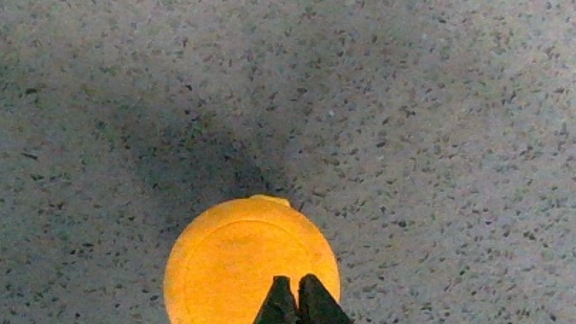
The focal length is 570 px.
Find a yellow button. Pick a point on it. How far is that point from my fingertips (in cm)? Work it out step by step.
Where the fingertips would meet: at (295, 293), depth: about 10.0 cm
Yellow button: at (242, 243), depth: about 11.7 cm
Forward = object depth - fingertip depth = 11.7 - 10.0 = 1.7 cm
Right of the fingertips: about -1.0 cm
Down from the fingertips: about -0.6 cm
Straight-line distance = sqrt(forward^2 + right^2 + down^2) = sqrt(1.7^2 + (-1.0)^2 + (-0.6)^2) = 2.1 cm
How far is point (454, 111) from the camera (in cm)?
19.6
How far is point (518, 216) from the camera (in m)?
0.189
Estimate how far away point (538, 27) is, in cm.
20.1
